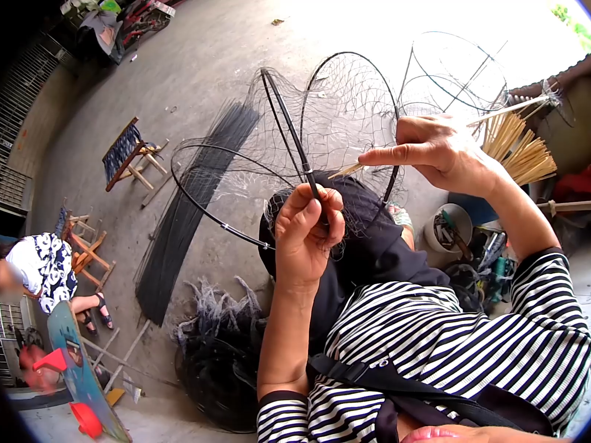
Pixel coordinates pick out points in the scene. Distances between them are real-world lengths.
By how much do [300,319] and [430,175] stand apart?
239mm

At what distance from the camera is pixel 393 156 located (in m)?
0.189

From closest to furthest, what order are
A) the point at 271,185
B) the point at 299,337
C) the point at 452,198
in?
the point at 299,337 → the point at 271,185 → the point at 452,198

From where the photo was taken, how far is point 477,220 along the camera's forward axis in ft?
2.226

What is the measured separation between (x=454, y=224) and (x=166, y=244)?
3.854 ft

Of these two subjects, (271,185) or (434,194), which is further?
(434,194)

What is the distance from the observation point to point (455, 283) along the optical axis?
2.115 ft

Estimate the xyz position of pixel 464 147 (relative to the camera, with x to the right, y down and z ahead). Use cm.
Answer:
(15.8, -7.0, 16.3)

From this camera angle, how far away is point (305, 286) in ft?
0.908

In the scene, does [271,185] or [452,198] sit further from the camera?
[452,198]

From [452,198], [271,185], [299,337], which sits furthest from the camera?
[452,198]

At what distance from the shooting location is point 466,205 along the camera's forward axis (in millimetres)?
688

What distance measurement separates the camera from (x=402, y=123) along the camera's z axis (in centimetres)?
19.2

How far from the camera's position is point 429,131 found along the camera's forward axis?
6.91 inches

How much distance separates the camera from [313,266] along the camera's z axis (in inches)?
10.70

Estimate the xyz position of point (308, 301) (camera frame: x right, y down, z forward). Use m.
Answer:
(0.017, 0.107, 0.290)

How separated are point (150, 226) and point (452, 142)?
3.975ft

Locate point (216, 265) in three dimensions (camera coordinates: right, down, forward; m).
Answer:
(-0.320, 0.177, 0.873)

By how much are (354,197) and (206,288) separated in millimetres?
699

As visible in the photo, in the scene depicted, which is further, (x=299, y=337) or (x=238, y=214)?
(x=238, y=214)

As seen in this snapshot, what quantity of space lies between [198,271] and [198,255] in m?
0.067

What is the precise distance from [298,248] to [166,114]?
1421 mm

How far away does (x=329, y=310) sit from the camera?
43.2cm
